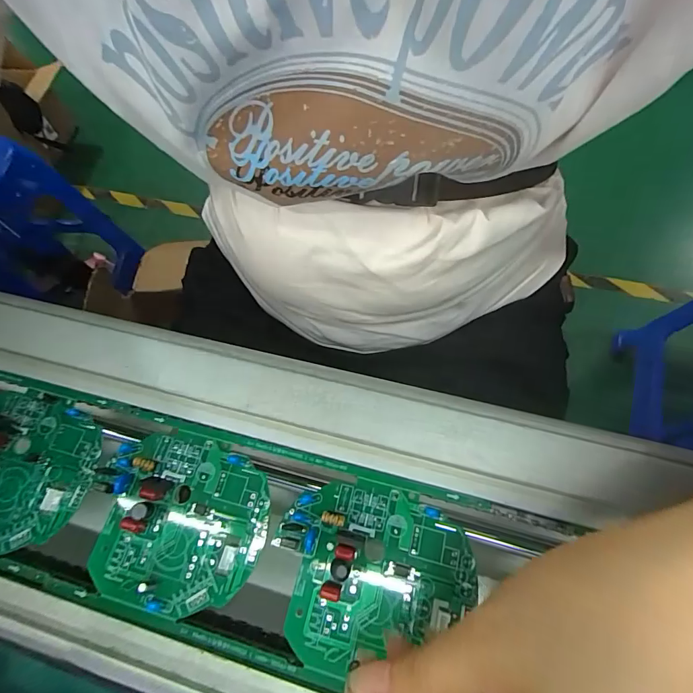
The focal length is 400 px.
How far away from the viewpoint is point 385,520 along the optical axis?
0.677 ft

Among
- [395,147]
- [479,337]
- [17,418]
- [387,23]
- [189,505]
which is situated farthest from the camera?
[479,337]

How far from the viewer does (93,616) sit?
0.632ft

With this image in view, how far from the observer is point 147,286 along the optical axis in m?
0.975

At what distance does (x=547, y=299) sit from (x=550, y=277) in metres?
0.022

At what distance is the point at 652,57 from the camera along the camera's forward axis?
0.158 metres

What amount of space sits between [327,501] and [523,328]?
28.0 cm

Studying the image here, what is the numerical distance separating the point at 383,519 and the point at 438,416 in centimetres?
6.0

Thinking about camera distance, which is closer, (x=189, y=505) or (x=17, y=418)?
(x=189, y=505)

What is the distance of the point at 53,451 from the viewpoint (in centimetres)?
23.0

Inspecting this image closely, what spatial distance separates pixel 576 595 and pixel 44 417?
0.897 ft

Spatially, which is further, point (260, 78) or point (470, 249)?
point (470, 249)

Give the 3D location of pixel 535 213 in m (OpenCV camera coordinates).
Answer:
(0.131, -0.092, 0.282)

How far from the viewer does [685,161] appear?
4.117 feet

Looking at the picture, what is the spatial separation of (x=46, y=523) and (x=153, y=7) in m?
0.249

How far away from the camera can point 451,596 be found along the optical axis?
0.191 m

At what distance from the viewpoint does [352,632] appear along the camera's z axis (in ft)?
0.615

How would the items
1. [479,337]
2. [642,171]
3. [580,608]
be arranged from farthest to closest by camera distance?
[642,171] > [479,337] > [580,608]

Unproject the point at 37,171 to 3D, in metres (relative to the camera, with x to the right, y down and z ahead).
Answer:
(-0.583, -0.329, 0.763)

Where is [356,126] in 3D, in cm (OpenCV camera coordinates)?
(0.4, -9.8, 18.1)

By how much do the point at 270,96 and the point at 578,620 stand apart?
230mm

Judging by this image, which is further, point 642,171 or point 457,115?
point 642,171

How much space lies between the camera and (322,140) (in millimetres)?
194
